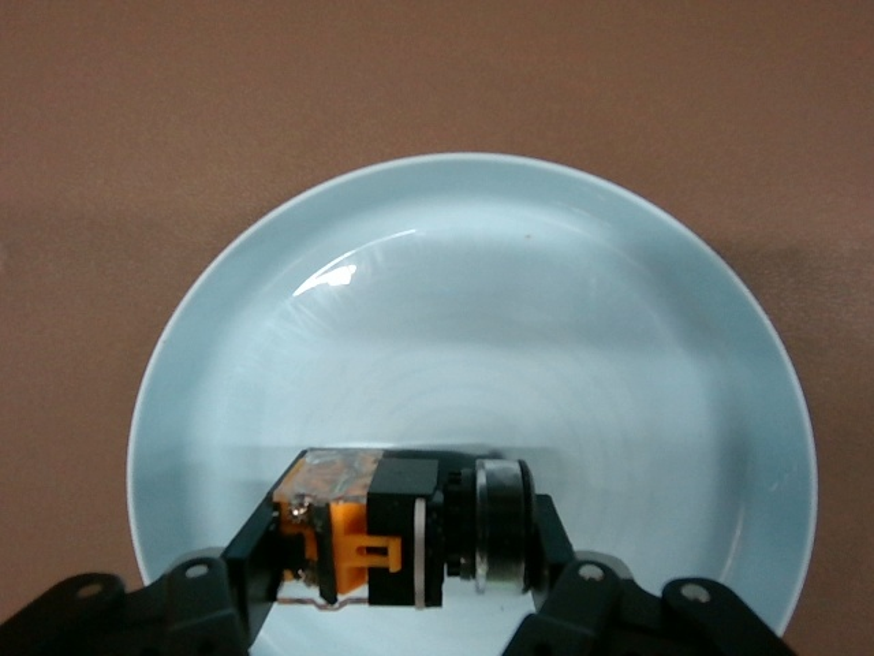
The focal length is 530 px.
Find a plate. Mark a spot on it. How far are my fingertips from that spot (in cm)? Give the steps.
Where the fingertips would meet: at (408, 534), depth ≈ 16.4 cm
Plate: at (508, 304), depth ≈ 14.9 cm
Ahead = object depth − fingertip depth = 14.9 − 16.4 = -1.5 cm
Right of the fingertips ≈ 2.9 cm
Down from the fingertips ≈ -7.1 cm
Total distance = √(ahead² + right² + down²) = √((-1.5)² + 2.9² + (-7.1)²) = 7.8 cm
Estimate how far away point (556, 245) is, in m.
0.145
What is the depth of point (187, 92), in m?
0.154
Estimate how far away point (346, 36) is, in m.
0.150
